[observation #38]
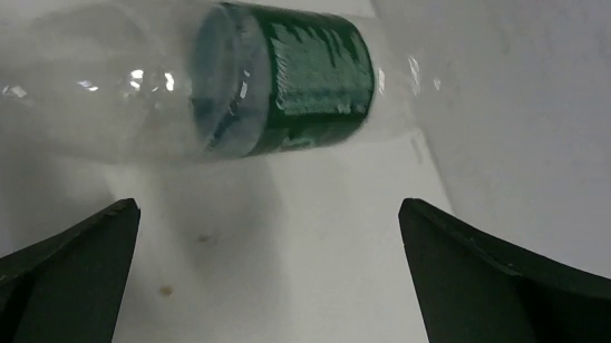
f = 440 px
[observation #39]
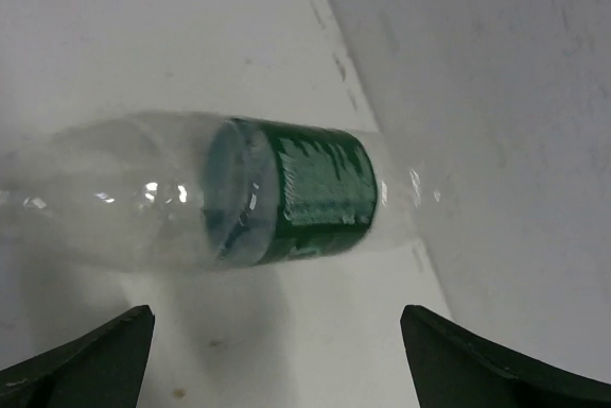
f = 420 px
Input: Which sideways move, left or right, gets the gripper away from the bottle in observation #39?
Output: right
